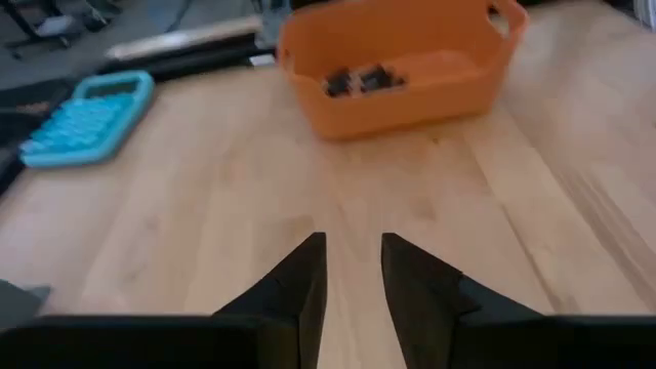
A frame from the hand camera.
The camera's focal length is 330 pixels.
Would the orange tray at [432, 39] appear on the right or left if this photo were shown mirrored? left
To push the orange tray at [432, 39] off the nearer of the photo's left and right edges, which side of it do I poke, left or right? left
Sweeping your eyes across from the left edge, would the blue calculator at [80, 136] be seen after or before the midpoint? before
